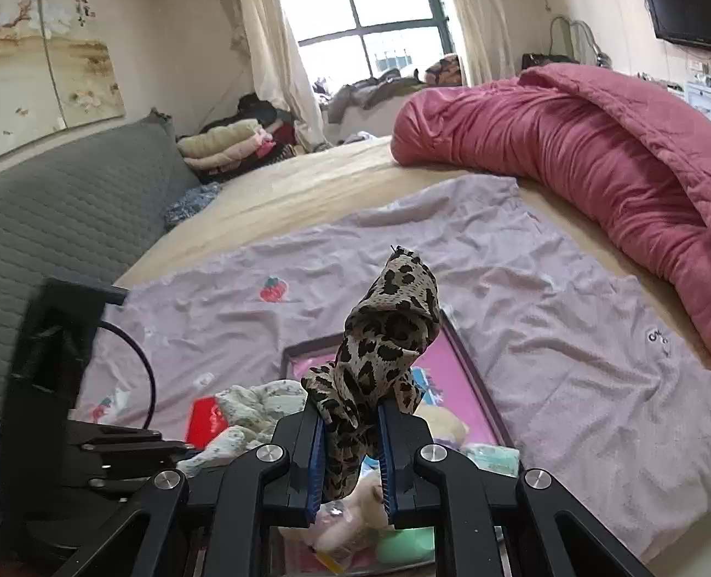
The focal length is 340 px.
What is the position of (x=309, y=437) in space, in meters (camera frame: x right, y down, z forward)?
(-0.013, 0.041, 0.086)

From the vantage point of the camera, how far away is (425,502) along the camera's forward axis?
0.063 metres

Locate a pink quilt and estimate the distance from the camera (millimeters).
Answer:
[607,161], 454 millimeters

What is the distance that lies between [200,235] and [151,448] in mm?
1076

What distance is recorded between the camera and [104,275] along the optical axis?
946 mm

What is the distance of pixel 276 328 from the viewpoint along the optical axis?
52.2 centimetres

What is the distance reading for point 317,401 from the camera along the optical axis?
10.3 centimetres

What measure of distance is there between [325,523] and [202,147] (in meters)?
2.080

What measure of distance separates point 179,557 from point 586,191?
2.402 feet

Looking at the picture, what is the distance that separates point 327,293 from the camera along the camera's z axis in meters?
0.586

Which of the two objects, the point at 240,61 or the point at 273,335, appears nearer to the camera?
the point at 273,335

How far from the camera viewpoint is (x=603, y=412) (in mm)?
265

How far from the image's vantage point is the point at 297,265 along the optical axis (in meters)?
0.695

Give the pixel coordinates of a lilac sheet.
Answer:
(552, 309)

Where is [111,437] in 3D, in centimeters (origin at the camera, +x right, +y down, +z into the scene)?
(-13.9, 8.3, 14.1)

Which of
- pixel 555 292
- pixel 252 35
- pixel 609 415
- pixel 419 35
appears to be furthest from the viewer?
pixel 419 35

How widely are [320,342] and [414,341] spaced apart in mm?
350

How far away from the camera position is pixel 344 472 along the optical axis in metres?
0.102

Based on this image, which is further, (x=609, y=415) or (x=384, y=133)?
(x=384, y=133)

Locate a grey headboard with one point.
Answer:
[32,232]

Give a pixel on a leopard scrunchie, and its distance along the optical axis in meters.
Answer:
(388, 341), 0.110 meters
